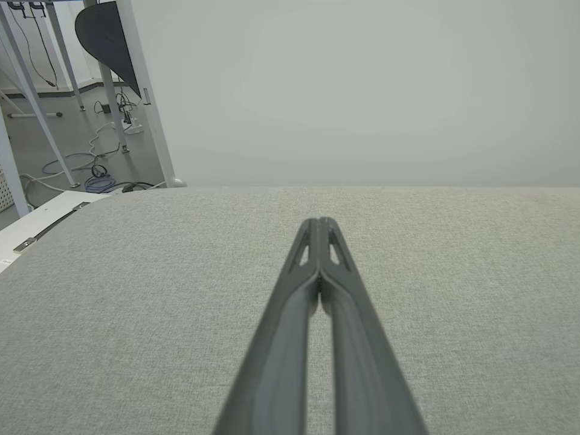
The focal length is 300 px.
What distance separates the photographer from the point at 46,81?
7.613 feet

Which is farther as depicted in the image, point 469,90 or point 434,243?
point 469,90

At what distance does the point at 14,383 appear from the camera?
0.23 m

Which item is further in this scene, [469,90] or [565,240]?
[469,90]

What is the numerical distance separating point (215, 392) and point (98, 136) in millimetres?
1983

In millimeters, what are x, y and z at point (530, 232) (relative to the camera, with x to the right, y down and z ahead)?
(287, 19, 330)

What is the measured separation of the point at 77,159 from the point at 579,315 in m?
1.85

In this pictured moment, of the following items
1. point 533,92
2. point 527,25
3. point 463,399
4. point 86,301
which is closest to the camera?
point 463,399

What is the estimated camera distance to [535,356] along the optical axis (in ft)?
0.70

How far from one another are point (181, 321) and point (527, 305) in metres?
0.31

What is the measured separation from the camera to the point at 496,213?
14.55 inches

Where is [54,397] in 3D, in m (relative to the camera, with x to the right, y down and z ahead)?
(-0.170, 0.130, 0.216)

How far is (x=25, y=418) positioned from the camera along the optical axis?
205 mm

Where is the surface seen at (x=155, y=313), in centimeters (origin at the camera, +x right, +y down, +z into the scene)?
(-11.9, 8.5, 26.8)

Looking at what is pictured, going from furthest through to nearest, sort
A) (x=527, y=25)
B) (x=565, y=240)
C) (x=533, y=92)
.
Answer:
(x=533, y=92)
(x=527, y=25)
(x=565, y=240)

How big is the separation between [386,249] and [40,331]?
334 mm

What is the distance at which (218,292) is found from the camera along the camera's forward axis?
282 mm

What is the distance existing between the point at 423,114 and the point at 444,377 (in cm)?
53.7

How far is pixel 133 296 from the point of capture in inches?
11.27

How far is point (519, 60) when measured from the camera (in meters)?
0.52

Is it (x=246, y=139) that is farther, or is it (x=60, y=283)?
(x=246, y=139)

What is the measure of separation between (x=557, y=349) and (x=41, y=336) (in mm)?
427

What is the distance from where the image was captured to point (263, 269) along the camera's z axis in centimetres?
30.3
